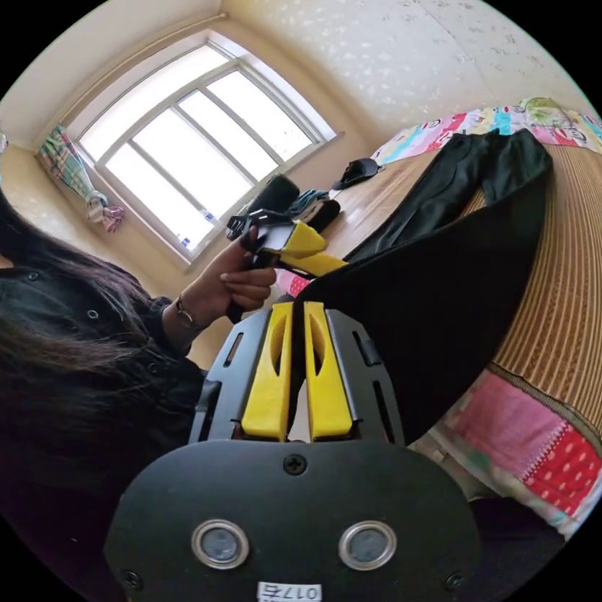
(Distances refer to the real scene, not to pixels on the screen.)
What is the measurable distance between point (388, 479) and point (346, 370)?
44 mm

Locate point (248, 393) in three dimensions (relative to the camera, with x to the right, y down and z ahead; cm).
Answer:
(-1.9, 3.4, 6.8)

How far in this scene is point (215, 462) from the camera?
0.133 feet

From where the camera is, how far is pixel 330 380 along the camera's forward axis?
0.073 metres

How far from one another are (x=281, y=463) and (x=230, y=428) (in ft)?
0.075

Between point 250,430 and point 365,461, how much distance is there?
37mm

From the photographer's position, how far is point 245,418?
0.196 ft

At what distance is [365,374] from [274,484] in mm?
52

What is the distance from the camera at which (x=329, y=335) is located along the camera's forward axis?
9.5 centimetres

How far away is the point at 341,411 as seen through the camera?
0.062 metres

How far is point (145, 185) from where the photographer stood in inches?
51.42

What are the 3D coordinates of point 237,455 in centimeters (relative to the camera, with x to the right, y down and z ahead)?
(-1.7, 4.2, 4.3)

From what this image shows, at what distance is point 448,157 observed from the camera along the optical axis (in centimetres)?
51.7

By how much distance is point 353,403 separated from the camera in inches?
2.53

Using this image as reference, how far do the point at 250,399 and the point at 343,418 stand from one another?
3.3cm

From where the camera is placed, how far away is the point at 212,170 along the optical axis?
1.503m

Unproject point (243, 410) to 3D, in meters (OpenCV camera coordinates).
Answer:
(-0.020, 0.038, 0.062)
